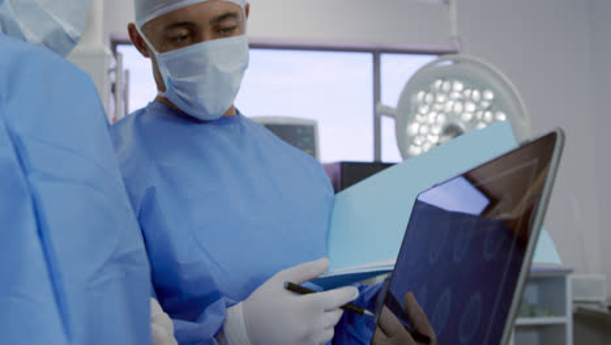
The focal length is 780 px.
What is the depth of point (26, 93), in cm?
77.5
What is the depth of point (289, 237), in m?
1.23
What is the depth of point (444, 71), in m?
1.74
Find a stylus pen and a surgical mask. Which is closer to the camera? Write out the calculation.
Stylus pen: pixel (312, 292), depth: about 110.3 cm
Surgical mask: pixel (204, 75), depth: about 128.1 cm
Depths: 110.3 < 128.1
Closer: stylus pen
